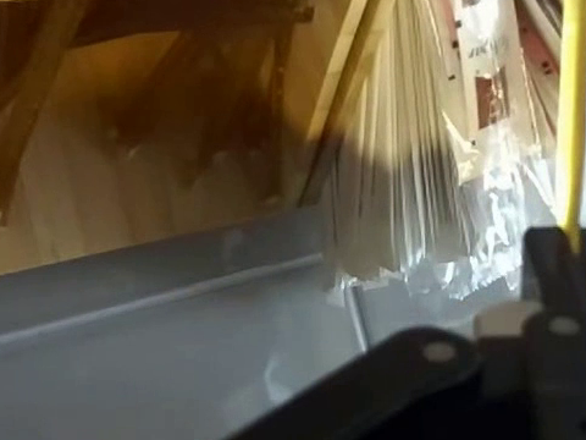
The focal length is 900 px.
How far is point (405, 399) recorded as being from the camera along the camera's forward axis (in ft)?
0.358

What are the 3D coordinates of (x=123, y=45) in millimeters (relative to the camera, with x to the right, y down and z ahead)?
(-83, -87, 456)

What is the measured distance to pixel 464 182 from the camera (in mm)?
436

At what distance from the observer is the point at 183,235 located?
0.494m

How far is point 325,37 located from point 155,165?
0.398 ft

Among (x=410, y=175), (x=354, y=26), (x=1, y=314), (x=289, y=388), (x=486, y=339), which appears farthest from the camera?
(x=289, y=388)

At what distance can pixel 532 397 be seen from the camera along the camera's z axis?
0.102 meters

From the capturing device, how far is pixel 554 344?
11.9cm

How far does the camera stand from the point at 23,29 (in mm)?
362

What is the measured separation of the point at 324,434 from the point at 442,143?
332 mm

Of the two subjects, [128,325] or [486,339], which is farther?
[128,325]

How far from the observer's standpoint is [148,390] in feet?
1.573

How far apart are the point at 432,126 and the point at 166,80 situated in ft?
0.447

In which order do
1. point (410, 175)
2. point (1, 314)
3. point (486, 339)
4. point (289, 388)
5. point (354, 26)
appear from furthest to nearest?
point (289, 388), point (1, 314), point (410, 175), point (354, 26), point (486, 339)

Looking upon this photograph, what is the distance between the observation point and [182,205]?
463 millimetres

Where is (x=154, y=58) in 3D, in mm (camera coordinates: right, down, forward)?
(-68, -82, 459)

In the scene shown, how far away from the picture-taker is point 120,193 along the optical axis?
45.3 cm

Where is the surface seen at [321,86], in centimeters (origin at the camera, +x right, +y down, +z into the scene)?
(1.3, -6.0, 40.2)

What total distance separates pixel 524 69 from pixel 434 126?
0.166 ft

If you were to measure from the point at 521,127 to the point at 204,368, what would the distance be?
0.211 meters

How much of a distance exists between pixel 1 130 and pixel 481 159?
0.697 ft

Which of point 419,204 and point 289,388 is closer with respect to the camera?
point 419,204

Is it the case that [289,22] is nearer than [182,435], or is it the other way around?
[289,22]
